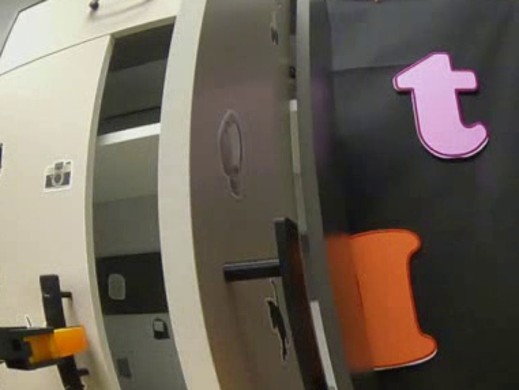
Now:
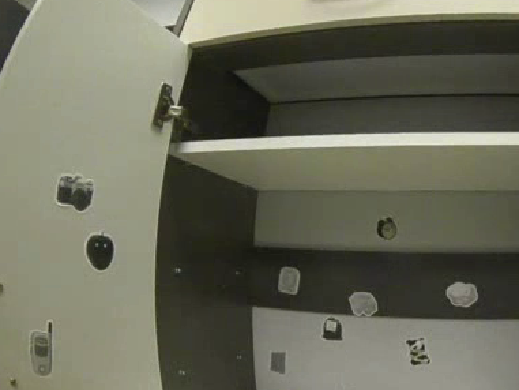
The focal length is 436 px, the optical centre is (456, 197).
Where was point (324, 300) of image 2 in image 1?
[148, 301]
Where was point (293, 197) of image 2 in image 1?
[111, 208]
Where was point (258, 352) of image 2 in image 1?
hidden
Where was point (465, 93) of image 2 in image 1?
hidden
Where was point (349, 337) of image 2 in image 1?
[175, 337]
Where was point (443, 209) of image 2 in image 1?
hidden
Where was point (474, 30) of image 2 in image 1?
hidden
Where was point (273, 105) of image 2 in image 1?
hidden
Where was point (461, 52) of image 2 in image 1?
hidden
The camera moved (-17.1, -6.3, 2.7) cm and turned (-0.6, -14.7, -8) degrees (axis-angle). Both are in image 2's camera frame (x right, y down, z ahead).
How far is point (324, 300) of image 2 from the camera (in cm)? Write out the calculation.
In image 1: (148, 301)
Lens distortion: too large to triangulate
Estimated depth ≈ 72.8 cm
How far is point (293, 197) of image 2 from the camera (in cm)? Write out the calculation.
In image 1: (111, 208)
Lens distortion: too large to triangulate
Estimated depth ≈ 76.5 cm
